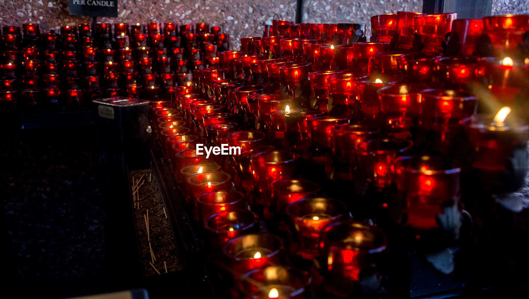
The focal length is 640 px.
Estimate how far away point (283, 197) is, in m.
0.653
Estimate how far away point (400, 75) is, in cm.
66.7
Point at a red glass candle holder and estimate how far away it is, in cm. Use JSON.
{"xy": [351, 255], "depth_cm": 52.4}
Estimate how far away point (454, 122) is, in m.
0.558
